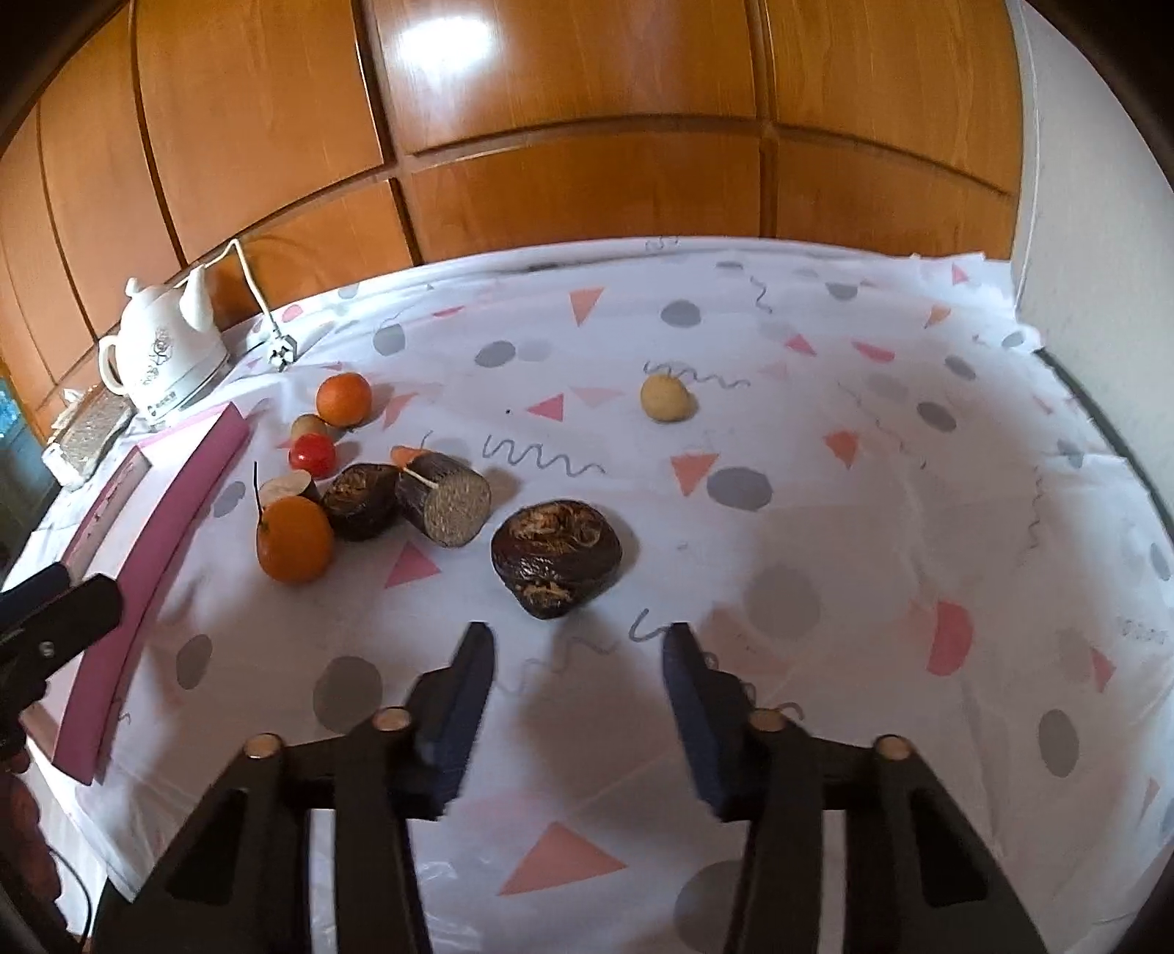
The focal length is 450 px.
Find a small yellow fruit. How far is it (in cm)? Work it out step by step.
Pixel: (666, 398)
Edges: (640, 398), (693, 398)
Apparent span = 693 - 640 = 53 px
Real span ≈ 2.8 cm
Distance = focal length * real span / apparent span = 450 * 2.8 / 53 = 23.8 cm
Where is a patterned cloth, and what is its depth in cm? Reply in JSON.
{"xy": [886, 518], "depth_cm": 17.1}
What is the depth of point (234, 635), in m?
0.17
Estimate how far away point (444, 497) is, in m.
0.18
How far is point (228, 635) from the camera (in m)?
0.16
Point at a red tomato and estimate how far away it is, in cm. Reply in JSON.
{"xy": [312, 452], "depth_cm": 22.8}
